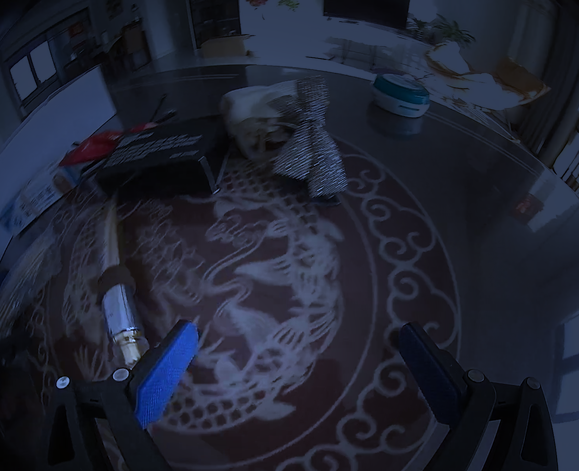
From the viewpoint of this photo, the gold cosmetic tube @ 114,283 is 10.8 cm away.
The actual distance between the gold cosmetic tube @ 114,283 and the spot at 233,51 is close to 285.1 cm.
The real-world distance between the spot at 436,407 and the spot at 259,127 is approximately 17.8 cm.
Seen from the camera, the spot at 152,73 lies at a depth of 41.6 cm.
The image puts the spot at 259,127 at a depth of 15.0 cm.
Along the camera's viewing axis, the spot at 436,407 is 5.9 cm out.
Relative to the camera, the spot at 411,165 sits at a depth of 18.0 cm.
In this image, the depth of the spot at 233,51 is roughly 202.5 cm.
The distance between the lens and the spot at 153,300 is 12.0 cm.
